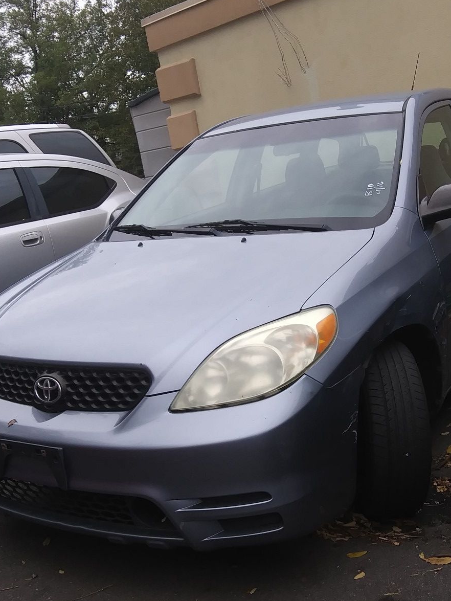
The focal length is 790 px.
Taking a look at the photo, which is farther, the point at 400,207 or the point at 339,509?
the point at 400,207

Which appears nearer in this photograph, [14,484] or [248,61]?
[14,484]

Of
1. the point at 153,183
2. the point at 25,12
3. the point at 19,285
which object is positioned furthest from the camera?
the point at 25,12

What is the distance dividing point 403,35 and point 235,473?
5.78 m

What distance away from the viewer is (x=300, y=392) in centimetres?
241

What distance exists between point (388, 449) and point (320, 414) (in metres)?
0.44

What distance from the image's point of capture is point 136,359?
2507 millimetres

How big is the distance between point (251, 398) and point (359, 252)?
0.80 meters

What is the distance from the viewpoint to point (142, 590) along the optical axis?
274cm

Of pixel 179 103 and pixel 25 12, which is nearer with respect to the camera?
pixel 179 103

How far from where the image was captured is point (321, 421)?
2.45m

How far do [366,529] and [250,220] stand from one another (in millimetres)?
1394

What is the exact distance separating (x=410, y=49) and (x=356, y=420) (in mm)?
5355

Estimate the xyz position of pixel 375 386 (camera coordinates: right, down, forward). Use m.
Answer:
(0.53, 0.30, 2.76)

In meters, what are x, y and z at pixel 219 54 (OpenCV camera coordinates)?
(-0.06, -2.57, 8.42)

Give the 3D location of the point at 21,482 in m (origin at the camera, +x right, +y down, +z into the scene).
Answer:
(-0.72, 0.64, 2.81)

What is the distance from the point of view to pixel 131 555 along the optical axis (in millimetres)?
2971

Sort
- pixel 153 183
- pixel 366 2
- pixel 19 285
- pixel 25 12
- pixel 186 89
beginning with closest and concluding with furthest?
pixel 19 285 < pixel 153 183 < pixel 366 2 < pixel 186 89 < pixel 25 12

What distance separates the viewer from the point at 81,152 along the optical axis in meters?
8.61

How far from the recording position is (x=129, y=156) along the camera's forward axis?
4430 centimetres

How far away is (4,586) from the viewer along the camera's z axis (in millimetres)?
2876

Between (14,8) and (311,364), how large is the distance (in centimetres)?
5266

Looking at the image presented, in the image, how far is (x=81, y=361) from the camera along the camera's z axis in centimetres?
258
